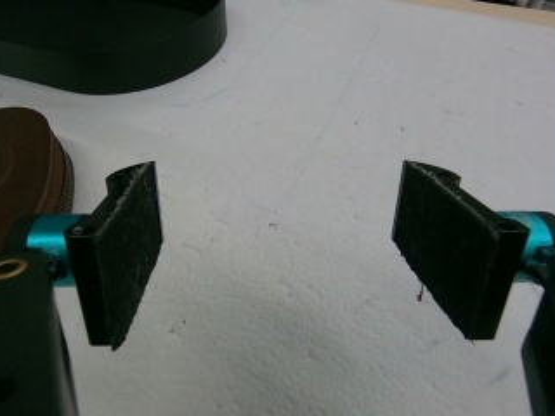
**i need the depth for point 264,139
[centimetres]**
21.1 centimetres

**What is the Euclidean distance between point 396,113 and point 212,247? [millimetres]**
136 millimetres

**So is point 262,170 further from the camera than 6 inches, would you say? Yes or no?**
yes

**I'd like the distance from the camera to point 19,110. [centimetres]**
18.4 centimetres

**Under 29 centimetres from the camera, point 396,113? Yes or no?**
yes

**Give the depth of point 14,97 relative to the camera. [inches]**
9.3 inches

